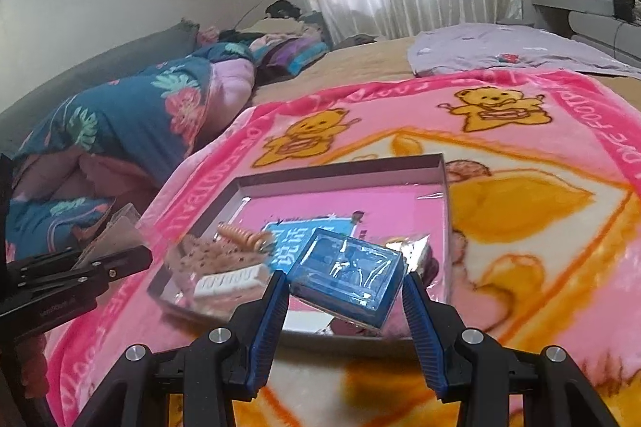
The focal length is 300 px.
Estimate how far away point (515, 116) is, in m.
0.42
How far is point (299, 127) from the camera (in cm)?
62.5
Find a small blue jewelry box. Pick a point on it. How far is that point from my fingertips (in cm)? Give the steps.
Where the fingertips would meet: pixel (347, 287), depth ≈ 12.9 cm
Small blue jewelry box: pixel (346, 270), depth ≈ 11.3 cm
Ahead = object depth − fingertip depth = 11.3 − 12.9 = -1.6 cm
Right of the fingertips ≈ -0.1 cm
Down from the fingertips ≈ -1.1 cm
Total distance = √(ahead² + right² + down²) = √((-1.6)² + (-0.1)² + (-1.1)²) = 1.9 cm
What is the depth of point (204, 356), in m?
0.06
